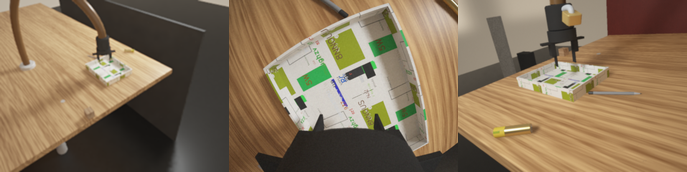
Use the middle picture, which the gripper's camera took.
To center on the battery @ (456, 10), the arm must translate right.
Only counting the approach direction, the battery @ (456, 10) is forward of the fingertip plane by 38mm.
